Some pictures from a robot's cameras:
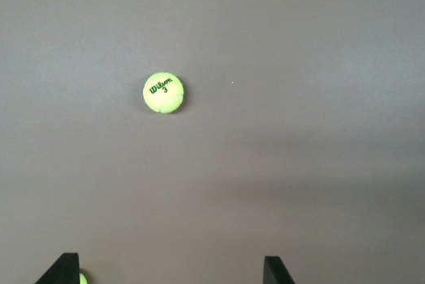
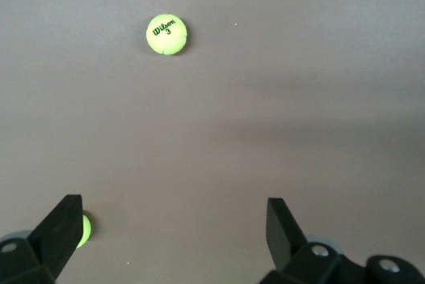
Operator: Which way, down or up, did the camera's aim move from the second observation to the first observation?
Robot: up
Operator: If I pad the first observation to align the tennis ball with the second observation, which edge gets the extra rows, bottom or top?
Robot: bottom
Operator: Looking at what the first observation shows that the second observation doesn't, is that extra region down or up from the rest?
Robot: up
